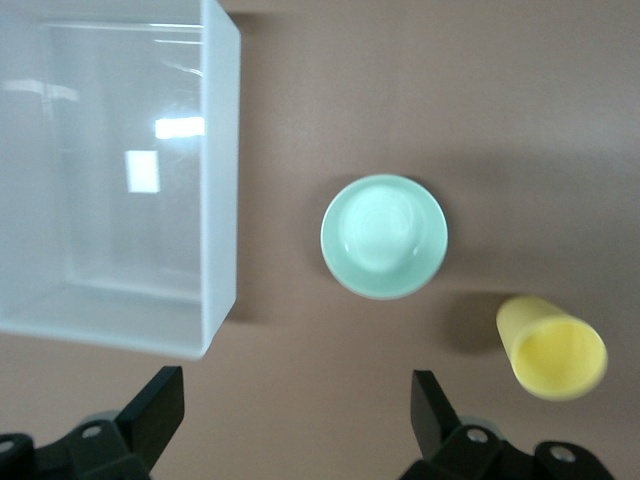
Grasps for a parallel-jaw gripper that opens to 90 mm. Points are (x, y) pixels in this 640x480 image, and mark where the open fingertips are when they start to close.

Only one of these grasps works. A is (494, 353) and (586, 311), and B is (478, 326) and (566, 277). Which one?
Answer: A

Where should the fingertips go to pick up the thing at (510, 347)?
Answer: [[504, 369], [587, 315]]

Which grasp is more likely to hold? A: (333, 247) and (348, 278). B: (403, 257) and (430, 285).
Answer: B

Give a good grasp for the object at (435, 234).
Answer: [[373, 258], [383, 303]]

